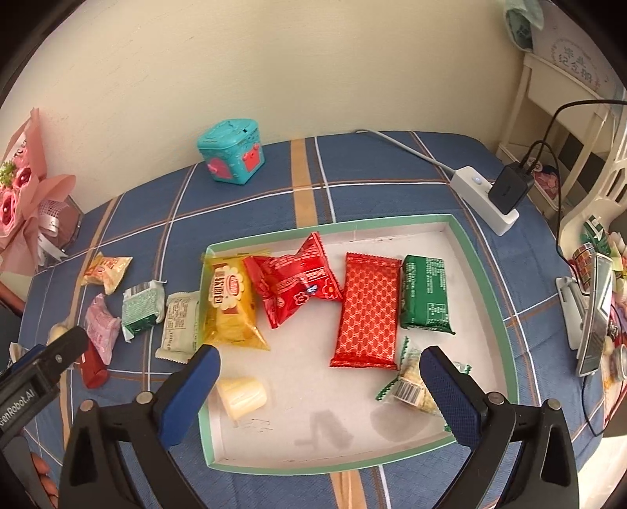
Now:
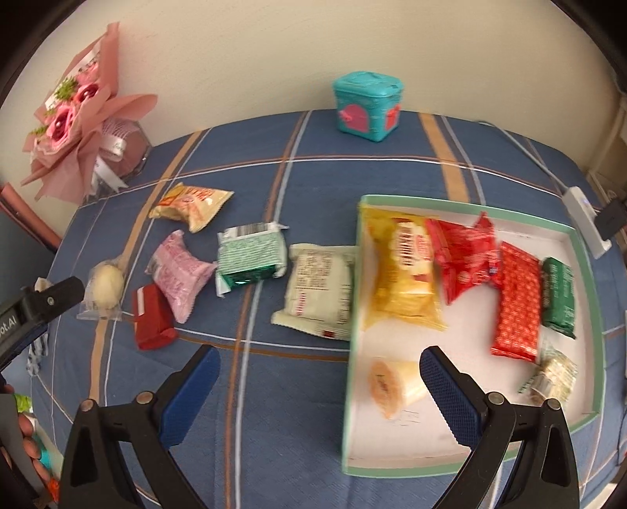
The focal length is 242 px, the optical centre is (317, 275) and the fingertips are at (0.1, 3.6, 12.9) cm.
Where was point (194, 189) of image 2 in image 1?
[105, 259]
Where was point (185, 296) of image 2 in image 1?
[105, 345]
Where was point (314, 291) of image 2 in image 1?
[177, 330]
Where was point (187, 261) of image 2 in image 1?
[102, 318]
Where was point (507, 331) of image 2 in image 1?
[347, 342]
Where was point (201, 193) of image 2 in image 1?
[109, 262]
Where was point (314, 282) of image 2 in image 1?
[177, 323]
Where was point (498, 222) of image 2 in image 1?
[345, 235]
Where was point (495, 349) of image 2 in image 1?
[336, 361]
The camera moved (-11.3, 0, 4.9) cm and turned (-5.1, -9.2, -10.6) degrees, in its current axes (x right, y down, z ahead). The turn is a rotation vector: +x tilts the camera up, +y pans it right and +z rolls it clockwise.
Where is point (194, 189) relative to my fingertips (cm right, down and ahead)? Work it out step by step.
Same point in image 1: (105, 259)
Lens distortion: too large to triangulate
Estimated depth: about 24.2 cm
Right of the camera: about -14.3 cm
Down from the camera: about -10.1 cm
Offset = (right, down, depth) - fingertips = (-14.3, -10.1, 24.2) - (0.1, 3.6, 12.9) = (-14.4, -13.7, 11.3) cm
If I closed now, would that point be between the fingertips? no
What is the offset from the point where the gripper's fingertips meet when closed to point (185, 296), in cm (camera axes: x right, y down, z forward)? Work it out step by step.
Same point in image 1: (105, 345)
Lens distortion: too large to triangulate
Estimated depth: about 19.2 cm
Right of the camera: about -11.9 cm
Down from the camera: about 1.9 cm
Offset = (right, down, depth) - fingertips = (-11.9, 1.9, 19.2) - (0.1, 3.6, 12.9) = (-12.0, -1.7, 6.3) cm
If I closed now, would that point be between the fingertips? no
